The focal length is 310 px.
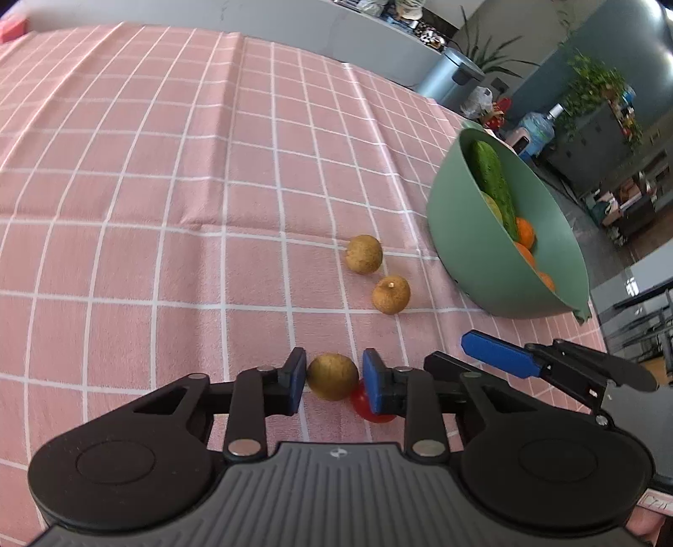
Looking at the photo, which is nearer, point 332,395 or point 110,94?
point 332,395

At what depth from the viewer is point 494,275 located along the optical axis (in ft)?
0.676

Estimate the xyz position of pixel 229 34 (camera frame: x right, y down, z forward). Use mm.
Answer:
(-147, -335, 307)

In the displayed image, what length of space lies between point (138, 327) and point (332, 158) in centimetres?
20.9

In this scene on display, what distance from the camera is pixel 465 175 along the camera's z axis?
7.80 inches

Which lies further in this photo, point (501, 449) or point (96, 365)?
point (96, 365)

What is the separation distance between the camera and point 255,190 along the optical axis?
208mm

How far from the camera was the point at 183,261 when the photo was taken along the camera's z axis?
0.163 m

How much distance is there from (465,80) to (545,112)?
58.87 inches

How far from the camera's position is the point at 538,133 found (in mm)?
1774

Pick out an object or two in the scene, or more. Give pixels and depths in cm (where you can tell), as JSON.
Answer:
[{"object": "red cherry tomato", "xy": [369, 406]}, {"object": "brown longan", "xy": [332, 377], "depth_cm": 15.1}, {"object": "green bowl", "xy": [484, 261], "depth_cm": 20.7}]

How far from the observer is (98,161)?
0.160m

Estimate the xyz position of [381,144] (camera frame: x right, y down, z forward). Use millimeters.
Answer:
(47, -145, 309)

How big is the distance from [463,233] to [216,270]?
0.555 feet

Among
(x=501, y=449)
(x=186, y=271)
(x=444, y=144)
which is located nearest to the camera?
(x=501, y=449)

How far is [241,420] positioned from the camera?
0.070m

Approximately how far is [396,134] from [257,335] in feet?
0.961

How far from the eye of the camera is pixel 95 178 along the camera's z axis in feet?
0.508
